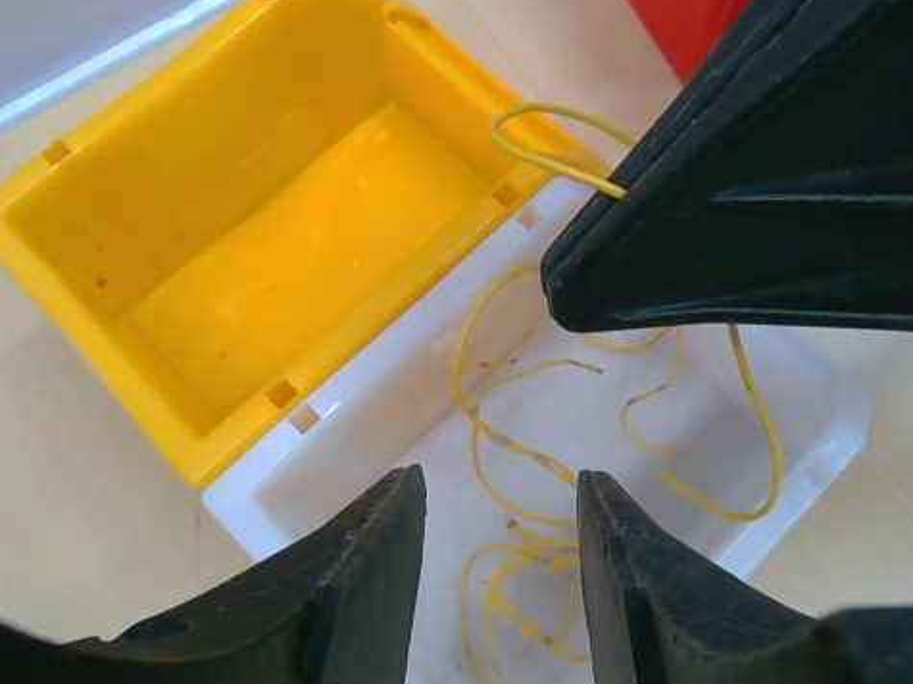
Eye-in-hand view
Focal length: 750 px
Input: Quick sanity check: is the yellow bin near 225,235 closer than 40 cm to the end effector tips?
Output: yes
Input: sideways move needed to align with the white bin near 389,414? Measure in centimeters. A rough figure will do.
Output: left by 4 cm
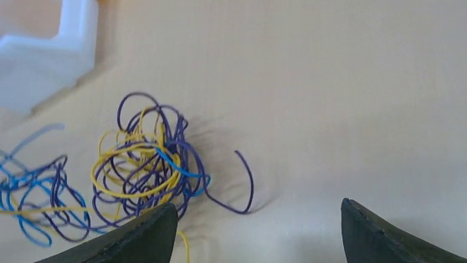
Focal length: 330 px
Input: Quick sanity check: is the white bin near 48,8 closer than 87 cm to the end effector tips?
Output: yes
